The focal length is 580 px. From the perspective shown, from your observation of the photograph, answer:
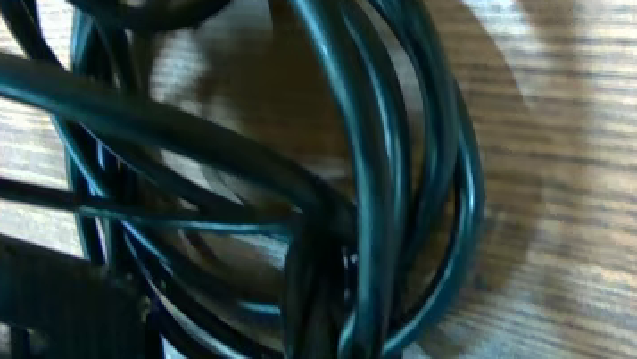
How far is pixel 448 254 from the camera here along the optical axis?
0.113 m

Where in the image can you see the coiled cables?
[388,165]

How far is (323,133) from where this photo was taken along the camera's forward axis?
0.457 ft

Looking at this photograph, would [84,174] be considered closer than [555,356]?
No

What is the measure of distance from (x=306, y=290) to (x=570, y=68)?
0.063 m

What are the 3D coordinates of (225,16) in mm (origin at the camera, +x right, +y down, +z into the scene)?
(-24, -42, 151)

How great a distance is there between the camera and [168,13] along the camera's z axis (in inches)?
5.62

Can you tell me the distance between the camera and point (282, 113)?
146mm

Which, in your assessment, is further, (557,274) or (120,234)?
(120,234)

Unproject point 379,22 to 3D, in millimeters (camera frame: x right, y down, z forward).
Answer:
(13, -33, 122)

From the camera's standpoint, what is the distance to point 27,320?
0.098 m

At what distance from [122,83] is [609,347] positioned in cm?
13.5

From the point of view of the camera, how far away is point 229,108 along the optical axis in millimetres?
156

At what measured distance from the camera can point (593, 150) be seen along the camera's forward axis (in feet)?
0.340

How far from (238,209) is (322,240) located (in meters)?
0.035

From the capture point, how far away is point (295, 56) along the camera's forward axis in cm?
14.0

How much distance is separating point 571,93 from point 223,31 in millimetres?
89
